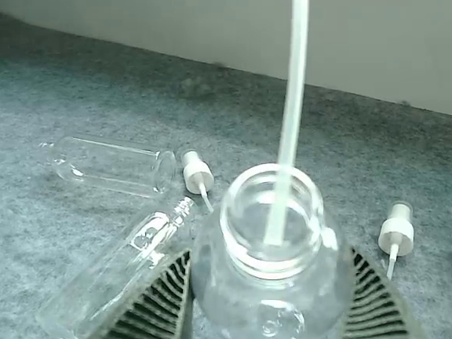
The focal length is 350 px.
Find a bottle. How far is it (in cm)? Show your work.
Location: (124, 166)
Endpoints: (47, 152), (174, 176)
Size in the image = sqrt((174 - 47)^2 + (176 - 152)^2) = 129 px
True size ≈ 12.5 cm
Depth = focal length * true size / size in the image = 350 * 12.5 / 129 = 33.9 cm
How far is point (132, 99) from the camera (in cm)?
41.4
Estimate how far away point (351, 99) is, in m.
0.432
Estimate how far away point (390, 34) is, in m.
0.390
